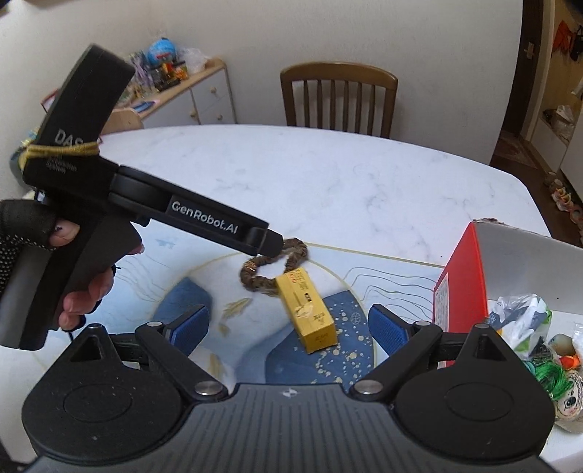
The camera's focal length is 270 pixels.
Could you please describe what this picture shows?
A hand-held gripper with black and blue jaws is held over a white table, where a yellow block, a dark ring-shaped object and an open red-sided box of crumpled packaging can be seen.
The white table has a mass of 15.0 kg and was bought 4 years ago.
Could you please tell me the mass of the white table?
The mass of the white table is 15.0 kg.
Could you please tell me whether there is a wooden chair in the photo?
Yes, there is.
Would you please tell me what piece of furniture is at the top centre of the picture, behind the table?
It is a wooden chair with a slatted back.
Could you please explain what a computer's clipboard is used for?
A clipboard temporarily holds copied or cut data so that it can be pasted elsewhere.
How far away does point (169, 34) sit from the point where this was shot? Tell me briefly.
About 93.0 cm.
